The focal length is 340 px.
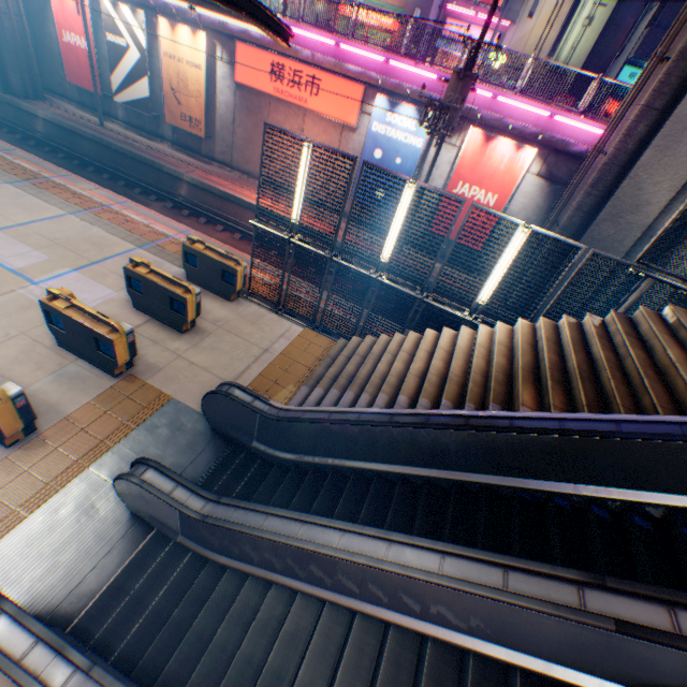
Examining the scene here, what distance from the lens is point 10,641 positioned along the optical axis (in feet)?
11.7

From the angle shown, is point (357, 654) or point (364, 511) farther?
point (364, 511)

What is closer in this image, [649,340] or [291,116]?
[649,340]

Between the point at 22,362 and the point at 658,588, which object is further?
the point at 22,362

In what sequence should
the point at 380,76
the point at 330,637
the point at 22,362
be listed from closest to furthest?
the point at 330,637
the point at 22,362
the point at 380,76

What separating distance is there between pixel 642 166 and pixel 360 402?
12016 mm

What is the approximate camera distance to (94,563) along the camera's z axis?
5.09 m

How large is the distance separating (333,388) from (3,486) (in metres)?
5.88

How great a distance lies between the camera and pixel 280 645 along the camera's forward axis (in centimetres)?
404

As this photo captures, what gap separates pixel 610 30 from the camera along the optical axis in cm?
2145

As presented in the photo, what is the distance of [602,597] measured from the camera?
8.95 ft

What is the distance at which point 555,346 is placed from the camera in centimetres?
684

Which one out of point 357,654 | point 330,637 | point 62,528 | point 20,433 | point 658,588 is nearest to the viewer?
point 658,588

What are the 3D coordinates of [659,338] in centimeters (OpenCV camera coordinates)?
(540, -8, 587)

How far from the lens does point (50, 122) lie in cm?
1941

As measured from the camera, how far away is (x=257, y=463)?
6879mm

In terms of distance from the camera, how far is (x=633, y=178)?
36.5 ft

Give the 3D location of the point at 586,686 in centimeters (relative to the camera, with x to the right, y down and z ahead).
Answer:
(208, 293, 293)

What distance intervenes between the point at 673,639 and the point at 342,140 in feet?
60.8

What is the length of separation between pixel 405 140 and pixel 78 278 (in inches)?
525

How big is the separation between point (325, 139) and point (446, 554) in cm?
1810

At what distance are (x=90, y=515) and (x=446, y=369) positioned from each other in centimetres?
692

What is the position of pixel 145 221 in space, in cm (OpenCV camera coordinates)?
(-749, -461, 1298)
